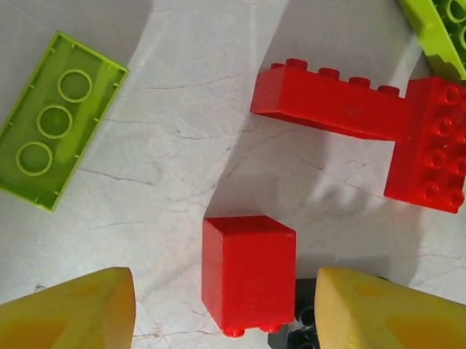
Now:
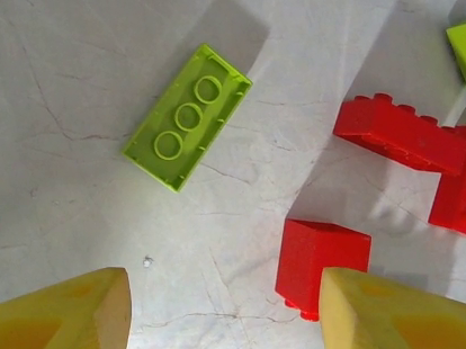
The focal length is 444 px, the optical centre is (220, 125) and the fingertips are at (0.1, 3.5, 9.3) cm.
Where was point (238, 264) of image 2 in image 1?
[152, 277]
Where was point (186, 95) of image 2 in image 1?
[51, 95]
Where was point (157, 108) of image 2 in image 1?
[11, 117]
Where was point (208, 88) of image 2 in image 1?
[76, 83]
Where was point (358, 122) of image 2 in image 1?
[271, 97]
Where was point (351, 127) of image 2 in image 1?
[266, 104]
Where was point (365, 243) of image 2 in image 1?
[289, 240]
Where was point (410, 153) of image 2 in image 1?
[337, 126]
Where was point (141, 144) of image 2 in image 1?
out of view
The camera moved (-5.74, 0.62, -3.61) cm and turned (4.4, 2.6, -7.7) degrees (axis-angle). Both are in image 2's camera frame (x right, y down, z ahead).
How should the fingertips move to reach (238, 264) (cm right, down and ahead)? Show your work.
Same point in image 1: (152, 277)
Lens distortion: small
Without the rotation = (152, 277) rotated by (-4.4, -2.6, 7.7) degrees = (106, 305)
Shift in x = 106 - 238 = -132 px
Pixels from centre = 106 - 220 = -114 px
Depth = (focal length × move right - pixels from centre × move ahead) / shift = (444 × (-5.74) - (-114) × (-3.61)) / (-132) = (-2548.56 - 411.54) / (-132) = -2960.1 / (-132) = 22.4 cm
Right of the camera = (x - centre x) × depth / focal length = (238 - 220) × 22.4 / 444 = 0.9 cm
Down from the camera = (y - centre y) × depth / focal length = (264 - 125) × 22.4 / 444 = 7.0 cm
From the fingertips = (right, down, depth) - fingertips = (0.9, 7.0, 22.4) - (0.1, 3.5, 9.3) = (0.8, 3.5, 13.1) cm
Between the fingers? no
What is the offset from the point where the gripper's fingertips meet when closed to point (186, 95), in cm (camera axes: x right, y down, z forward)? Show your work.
Same point in image 1: (51, 95)
Lens distortion: small
Without the rotation = (51, 95) rotated by (-4.4, -2.6, 7.7) degrees = (32, 105)
Shift in x = 32 - 186 = -154 px
Pixels from centre = 32 - 220 = -188 px
Depth = (focal length × move right - pixels from centre × move ahead) / shift = (444 × (-5.74) - (-188) × (-3.61)) / (-154) = (-2548.56 - 678.68) / (-154) = -3227.24 / (-154) = 21.0 cm
Right of the camera = (x - centre x) × depth / focal length = (186 - 220) × 21.0 / 444 = -1.6 cm
Down from the camera = (y - centre y) × depth / focal length = (95 - 125) × 21.0 / 444 = -1.4 cm
From the fingertips = (right, down, depth) - fingertips = (-1.6, -1.4, 21.0) - (0.1, 3.5, 9.3) = (-1.7, -4.9, 11.7) cm
Between the fingers? no
